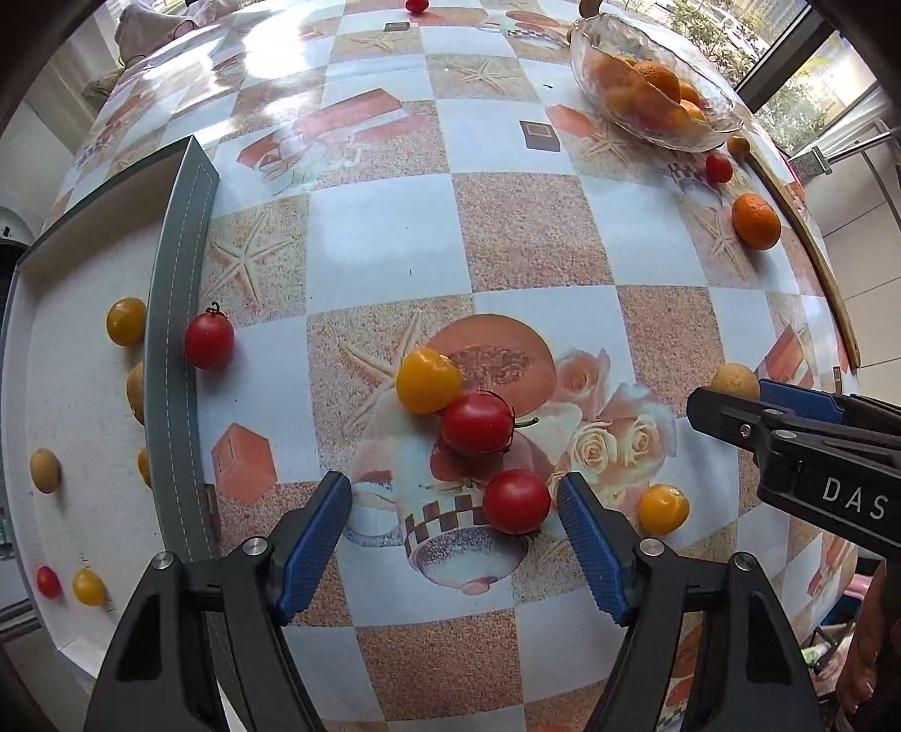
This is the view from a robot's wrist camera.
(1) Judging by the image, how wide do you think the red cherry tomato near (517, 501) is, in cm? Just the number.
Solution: 2.3
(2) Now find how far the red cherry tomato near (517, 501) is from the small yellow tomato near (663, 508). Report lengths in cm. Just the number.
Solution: 6.3
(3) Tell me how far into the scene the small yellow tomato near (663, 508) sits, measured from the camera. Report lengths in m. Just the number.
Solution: 0.112
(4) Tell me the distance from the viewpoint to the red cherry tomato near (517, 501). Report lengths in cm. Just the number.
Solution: 10.7
